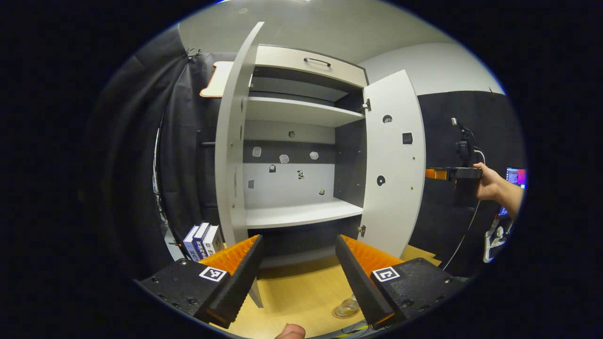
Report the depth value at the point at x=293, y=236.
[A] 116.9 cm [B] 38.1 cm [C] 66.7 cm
[C] 66.7 cm
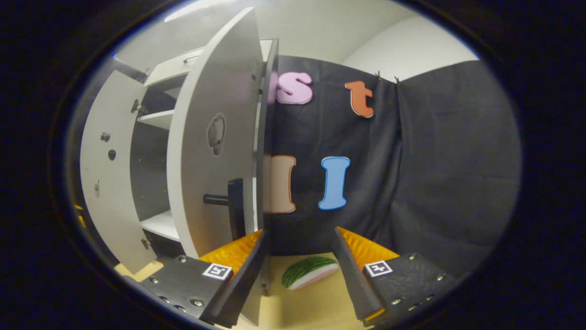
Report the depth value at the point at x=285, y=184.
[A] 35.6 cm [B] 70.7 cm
[B] 70.7 cm
